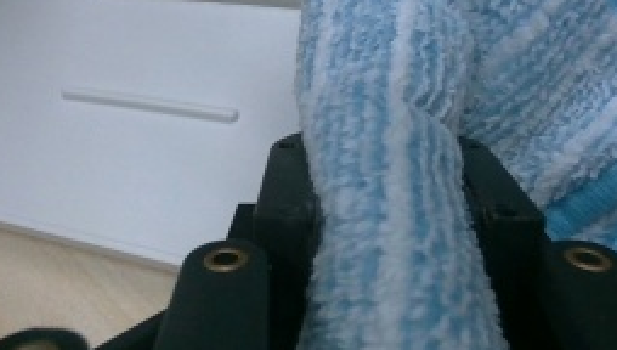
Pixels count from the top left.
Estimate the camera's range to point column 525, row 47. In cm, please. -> Approx. 9.4 centimeters
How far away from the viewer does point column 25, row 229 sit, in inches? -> Approx. 5.8 inches
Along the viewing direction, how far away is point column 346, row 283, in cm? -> Approx. 6.5 centimeters
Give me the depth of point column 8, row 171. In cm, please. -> Approx. 15.5 centimeters
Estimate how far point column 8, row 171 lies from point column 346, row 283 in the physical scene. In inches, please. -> Approx. 5.1 inches
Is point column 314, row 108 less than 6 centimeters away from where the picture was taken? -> No
